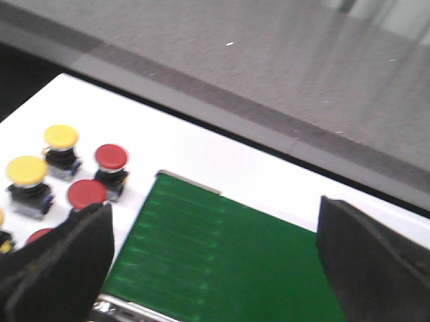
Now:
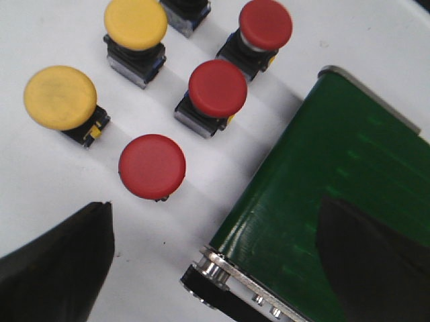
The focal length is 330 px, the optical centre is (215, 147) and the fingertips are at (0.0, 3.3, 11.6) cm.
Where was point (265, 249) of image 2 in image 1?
[140, 283]
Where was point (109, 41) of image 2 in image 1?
[12, 189]
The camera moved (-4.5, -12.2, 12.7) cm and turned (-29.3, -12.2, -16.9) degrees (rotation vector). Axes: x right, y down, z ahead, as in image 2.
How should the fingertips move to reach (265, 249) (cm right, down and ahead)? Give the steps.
Same point in image 1: (140, 283)
Lens distortion: small
Without the rotation = (140, 283) rotated by (29.3, 12.2, 16.9) degrees = (205, 92)
Parallax in y = 92 − 249 = -157 px
Pixels from centre = 92 − 147 = -55 px
Depth = (focal length × move down − pixels from centre × move ahead) / parallax = (330 × (-12.2) − (-55) × 12.7) / (-157) = (-4026 − (-698.5)) / (-157) = -3327.5 / (-157) = 21.2 cm
Right of the camera = (x − centre x) × depth / focal length = (265 − 215) × 21.2 / 330 = 3.2 cm
Down from the camera = (y − centre y) × depth / focal length = (249 − 147) × 21.2 / 330 = 6.6 cm
From the fingertips = (right, down, depth) − fingertips = (3.2, 6.6, 21.2) − (0.0, 3.3, 11.6) = (3.2, 3.3, 9.6) cm
Is that point where the fingertips would close? no
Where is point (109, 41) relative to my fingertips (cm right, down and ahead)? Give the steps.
Same point in image 1: (12, 189)
Lens distortion: small
Without the rotation = (12, 189) rotated by (29.3, 12.2, 16.9) degrees = (105, -34)
Parallax in y = -34 − 41 = -75 px
Pixels from centre = -34 − 147 = -181 px
Depth = (focal length × move down − pixels from centre × move ahead) / parallax = (330 × (-12.2) − (-181) × 12.7) / (-75) = (-4026 − (-2298.7)) / (-75) = -1727.3 / (-75) = 23.0 cm
Right of the camera = (x − centre x) × depth / focal length = (109 − 215) × 23.0 / 330 = -7.4 cm
Down from the camera = (y − centre y) × depth / focal length = (41 − 147) × 23.0 / 330 = -7.4 cm
From the fingertips = (right, down, depth) − fingertips = (-7.4, -7.4, 23.0) − (0.0, 3.3, 11.6) = (-7.4, -10.7, 11.4) cm
Is that point where the fingertips would close? no
